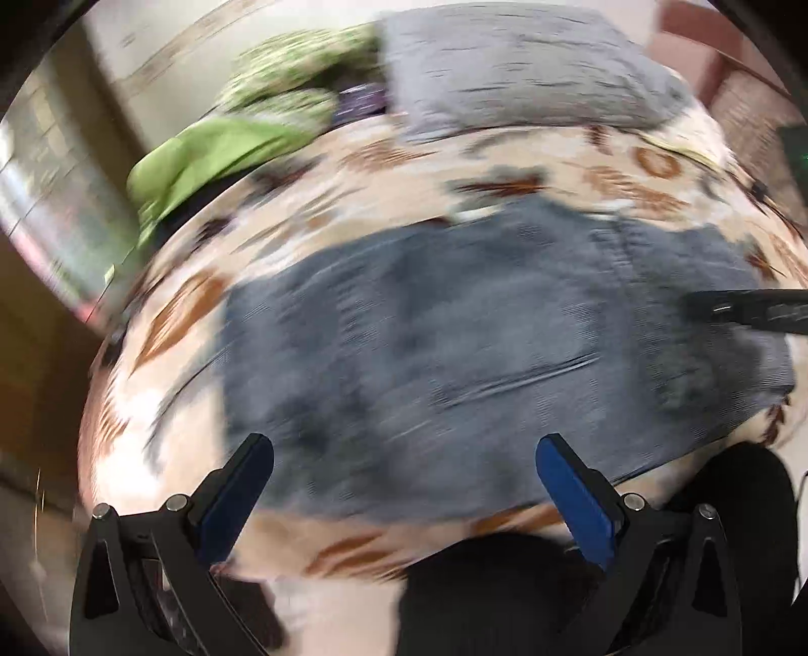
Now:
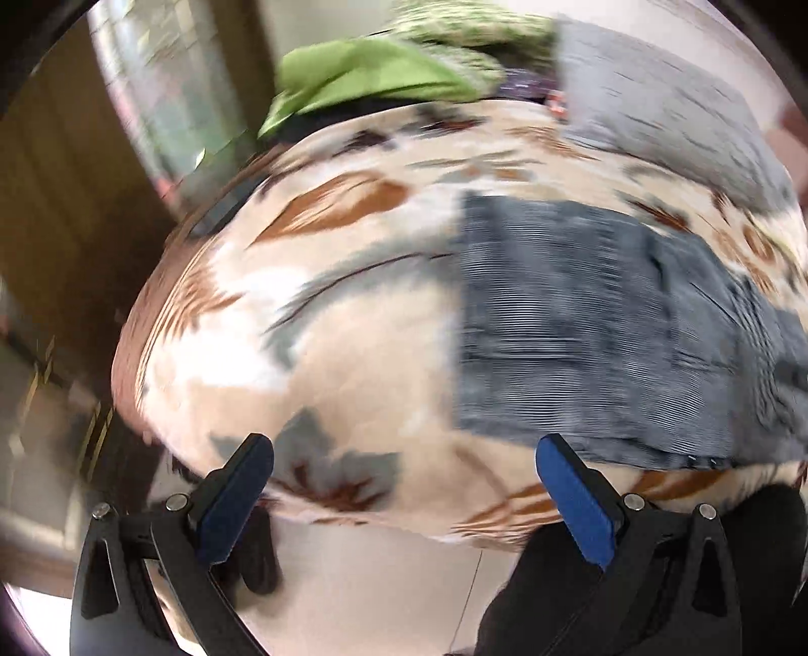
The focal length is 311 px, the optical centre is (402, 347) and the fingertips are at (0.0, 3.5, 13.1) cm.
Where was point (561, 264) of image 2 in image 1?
[292, 339]
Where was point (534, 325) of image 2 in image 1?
[268, 413]
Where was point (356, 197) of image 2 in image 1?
[190, 305]
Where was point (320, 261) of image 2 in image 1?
[167, 379]
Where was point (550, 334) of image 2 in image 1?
[282, 418]
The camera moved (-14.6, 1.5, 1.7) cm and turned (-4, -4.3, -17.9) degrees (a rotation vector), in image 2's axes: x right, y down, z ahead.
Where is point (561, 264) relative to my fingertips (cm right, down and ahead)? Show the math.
Match in image 1: (292, 339)
Lens distortion: too large to triangulate
Depth by eye ≈ 17.0 cm
Right of the camera ≈ 9.9 cm
Down from the camera ≈ -5.1 cm
From the fingertips = (right, down, depth) − fingertips = (9.9, -5.1, 17.0) − (0.0, 3.5, 13.1) = (9.9, -8.6, 3.9) cm
Is that point where the fingertips would close? no
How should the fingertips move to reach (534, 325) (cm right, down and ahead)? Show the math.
Match in image 1: (268, 413)
Lens distortion: too large to triangulate
Depth by eye ≈ 16.0 cm
Right of the camera ≈ 7.2 cm
Down from the camera ≈ -1.2 cm
From the fingertips = (right, down, depth) − fingertips = (7.2, -1.2, 16.0) − (0.0, 3.5, 13.1) = (7.2, -4.7, 2.9) cm
Is that point where the fingertips would close? no
